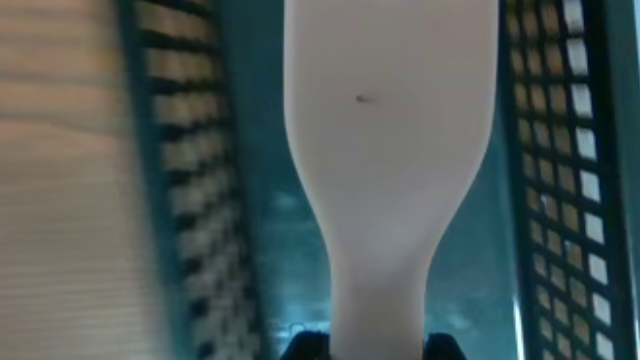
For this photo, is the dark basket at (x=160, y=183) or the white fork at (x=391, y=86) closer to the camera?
The white fork.
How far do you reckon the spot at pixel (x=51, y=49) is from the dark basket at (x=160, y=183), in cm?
Approx. 10.5 cm.
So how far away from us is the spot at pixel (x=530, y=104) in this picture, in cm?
Approx. 20.9 cm.
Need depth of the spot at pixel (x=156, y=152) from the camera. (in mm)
Approx. 163 mm.
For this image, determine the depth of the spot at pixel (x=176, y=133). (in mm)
Approx. 175 mm.
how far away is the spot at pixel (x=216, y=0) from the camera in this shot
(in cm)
Approx. 22.3 cm.
